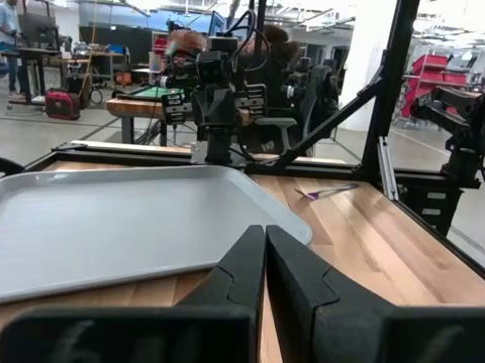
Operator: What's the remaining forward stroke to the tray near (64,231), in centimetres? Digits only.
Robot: 31.0
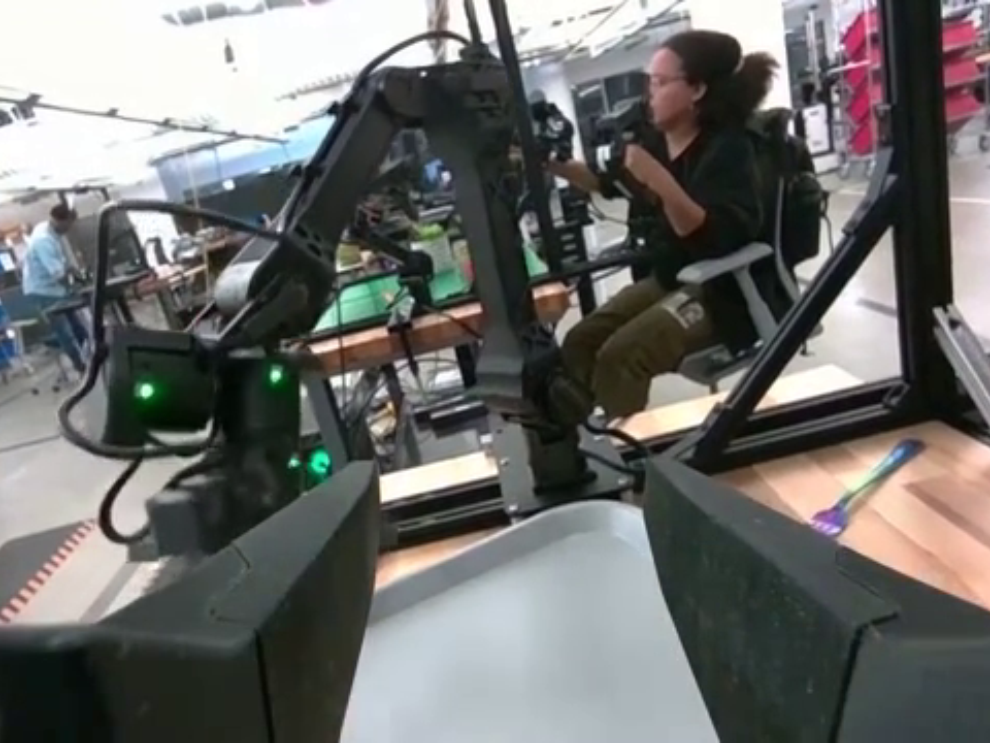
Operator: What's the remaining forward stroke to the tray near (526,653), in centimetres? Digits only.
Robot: 29.3
